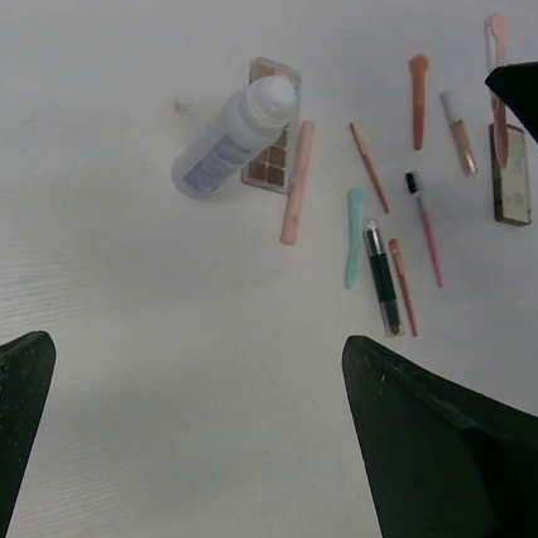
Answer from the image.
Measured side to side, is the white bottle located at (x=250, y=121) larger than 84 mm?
Nope.
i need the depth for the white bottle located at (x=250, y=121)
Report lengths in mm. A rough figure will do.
316 mm.
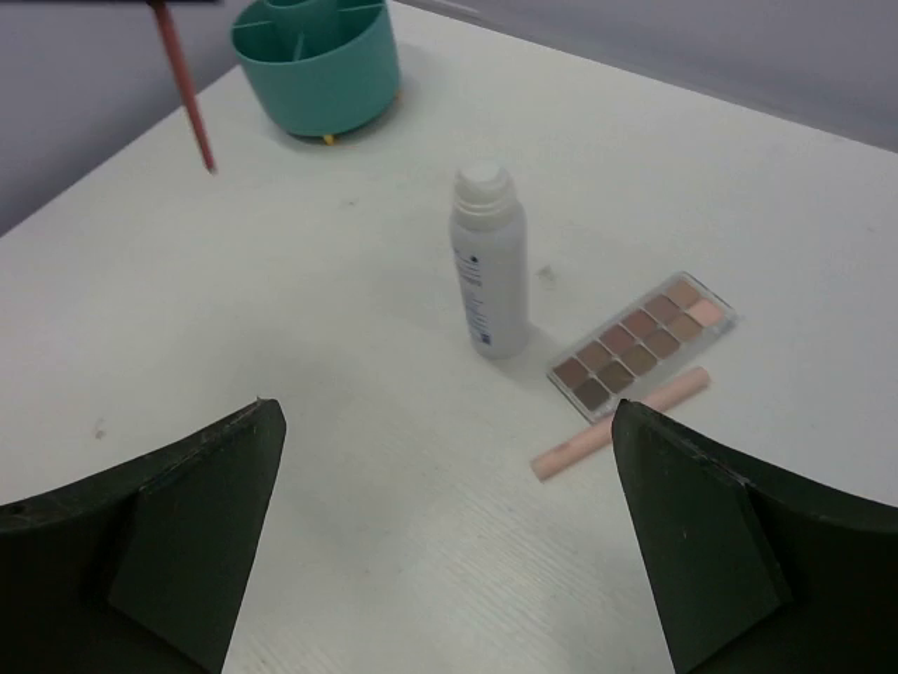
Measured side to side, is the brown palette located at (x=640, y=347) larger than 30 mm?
Yep.
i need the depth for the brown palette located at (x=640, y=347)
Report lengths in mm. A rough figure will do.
377 mm.
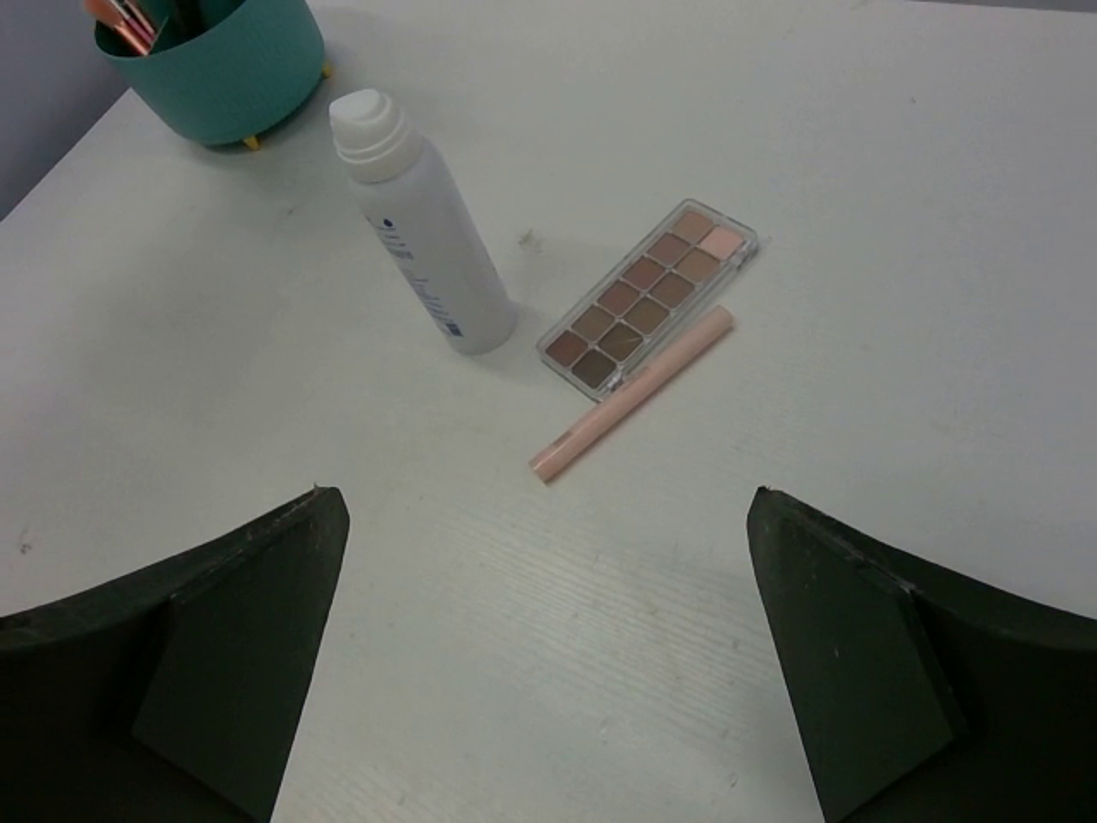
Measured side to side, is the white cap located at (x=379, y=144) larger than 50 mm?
Nope.
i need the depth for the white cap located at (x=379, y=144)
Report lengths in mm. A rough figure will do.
267 mm.
